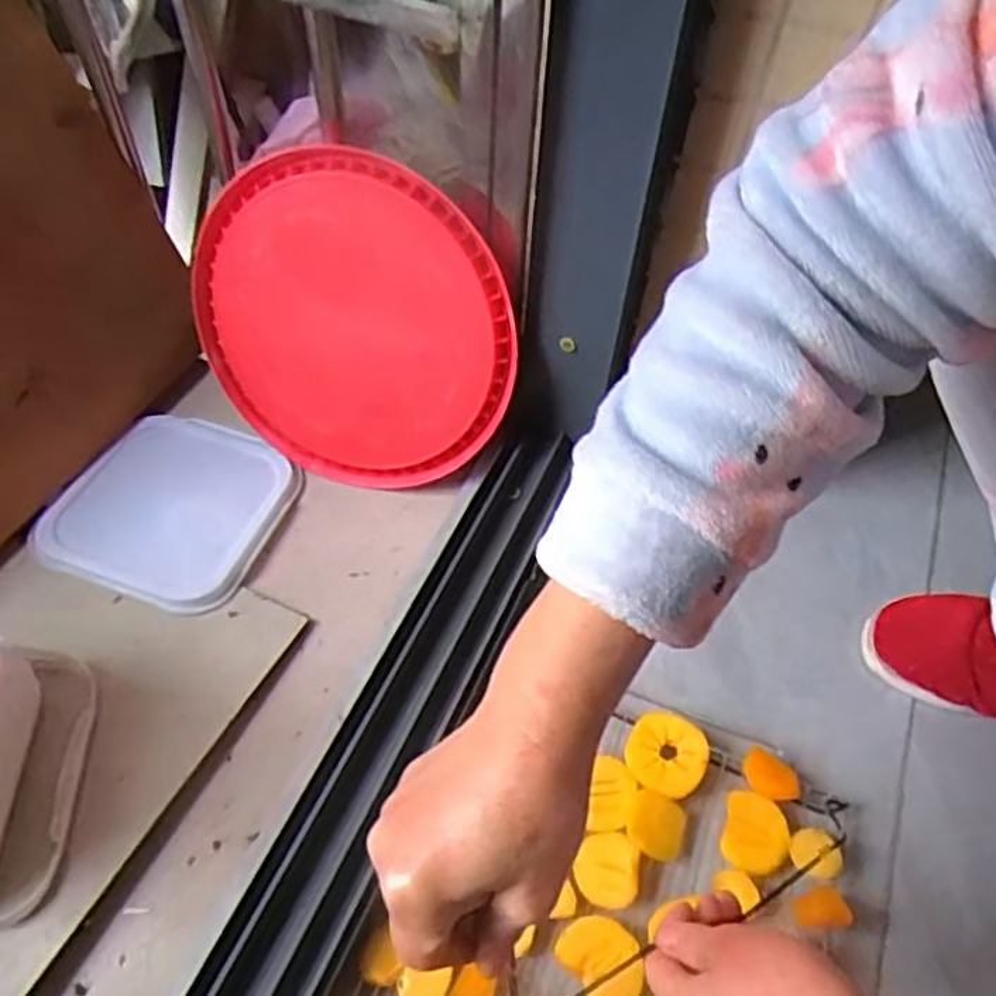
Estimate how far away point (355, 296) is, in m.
0.723
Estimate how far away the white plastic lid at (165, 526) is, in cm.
75.7
